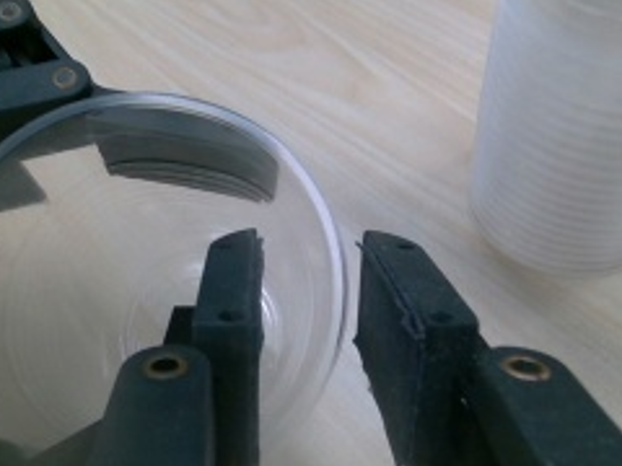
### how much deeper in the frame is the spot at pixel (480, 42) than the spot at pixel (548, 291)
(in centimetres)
Roughly 7.5 centimetres.

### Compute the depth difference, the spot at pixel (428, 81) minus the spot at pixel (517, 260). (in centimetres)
It's 5.8 centimetres farther away.

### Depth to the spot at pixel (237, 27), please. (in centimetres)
The depth is 31.4 centimetres.

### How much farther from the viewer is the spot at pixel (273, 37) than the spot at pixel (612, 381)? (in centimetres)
12.0 centimetres, approximately.

